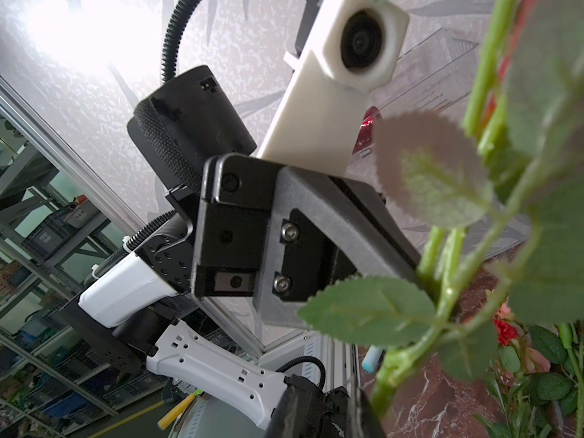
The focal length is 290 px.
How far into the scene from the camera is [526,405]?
0.305m

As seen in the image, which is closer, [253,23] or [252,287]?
[252,287]

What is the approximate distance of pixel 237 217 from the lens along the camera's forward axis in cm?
13.2

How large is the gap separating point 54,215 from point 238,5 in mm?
2397

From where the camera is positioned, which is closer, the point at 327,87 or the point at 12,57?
the point at 327,87

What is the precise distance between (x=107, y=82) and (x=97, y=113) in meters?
0.065

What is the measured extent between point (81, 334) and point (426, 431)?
47.6cm

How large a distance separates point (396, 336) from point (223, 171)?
8.7 cm

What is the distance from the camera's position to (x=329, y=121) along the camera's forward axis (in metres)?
0.143

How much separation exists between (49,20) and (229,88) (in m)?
0.319

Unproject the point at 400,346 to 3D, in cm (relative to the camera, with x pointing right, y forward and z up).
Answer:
(3.0, 7.5, -3.2)

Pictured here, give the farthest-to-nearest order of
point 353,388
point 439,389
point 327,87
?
1. point 353,388
2. point 439,389
3. point 327,87

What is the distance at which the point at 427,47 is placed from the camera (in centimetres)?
48.6

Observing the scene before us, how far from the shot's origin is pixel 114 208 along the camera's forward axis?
2.254 ft

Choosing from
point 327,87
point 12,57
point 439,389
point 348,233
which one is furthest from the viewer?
point 12,57

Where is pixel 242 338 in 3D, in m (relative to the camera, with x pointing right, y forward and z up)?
(-0.133, 0.810, -0.310)

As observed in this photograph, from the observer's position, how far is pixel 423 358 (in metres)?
0.072

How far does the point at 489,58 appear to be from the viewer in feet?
0.190

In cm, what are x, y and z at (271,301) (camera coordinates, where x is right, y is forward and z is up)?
(-0.8, 12.7, -3.4)

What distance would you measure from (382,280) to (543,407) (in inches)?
17.53

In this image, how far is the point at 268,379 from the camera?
431 mm

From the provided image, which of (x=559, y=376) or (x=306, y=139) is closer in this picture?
(x=306, y=139)

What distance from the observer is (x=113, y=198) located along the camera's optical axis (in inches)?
27.30
